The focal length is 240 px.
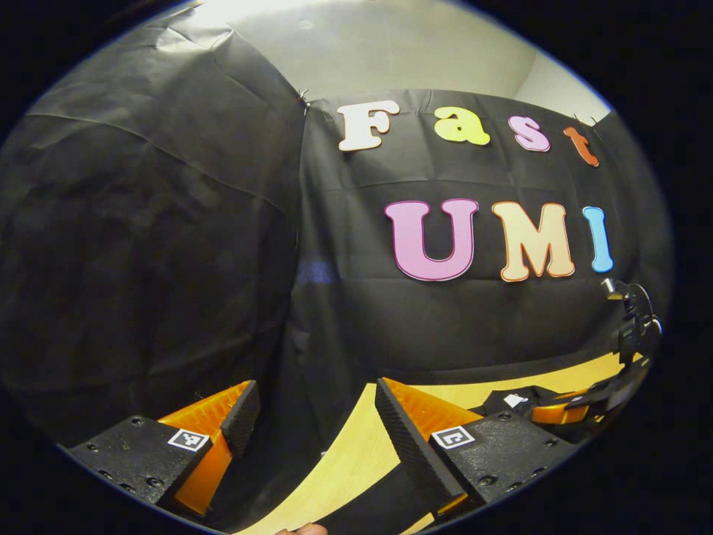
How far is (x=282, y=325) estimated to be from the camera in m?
0.701

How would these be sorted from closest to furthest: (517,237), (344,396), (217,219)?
1. (217,219)
2. (517,237)
3. (344,396)

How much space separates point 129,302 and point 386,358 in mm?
751

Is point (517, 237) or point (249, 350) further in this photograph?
point (517, 237)

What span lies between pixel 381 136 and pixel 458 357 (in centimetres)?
97.4

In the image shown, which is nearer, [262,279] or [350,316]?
[262,279]

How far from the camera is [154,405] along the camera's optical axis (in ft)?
0.592

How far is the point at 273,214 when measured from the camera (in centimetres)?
63.9

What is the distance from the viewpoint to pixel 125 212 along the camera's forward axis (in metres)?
0.186

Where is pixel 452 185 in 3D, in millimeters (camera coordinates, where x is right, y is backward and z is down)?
(348, -735, -321)

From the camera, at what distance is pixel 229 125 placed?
40.0cm

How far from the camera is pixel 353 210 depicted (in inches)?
33.24

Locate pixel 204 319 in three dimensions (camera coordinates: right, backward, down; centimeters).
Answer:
(-26.2, -34.0, 10.4)

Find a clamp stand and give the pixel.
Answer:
(636, 319)

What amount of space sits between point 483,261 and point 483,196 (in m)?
0.252

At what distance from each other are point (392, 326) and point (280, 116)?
3.063ft

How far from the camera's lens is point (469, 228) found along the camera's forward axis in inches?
27.97

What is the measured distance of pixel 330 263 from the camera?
2.797 ft

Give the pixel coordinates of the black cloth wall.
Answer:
(140, 245)
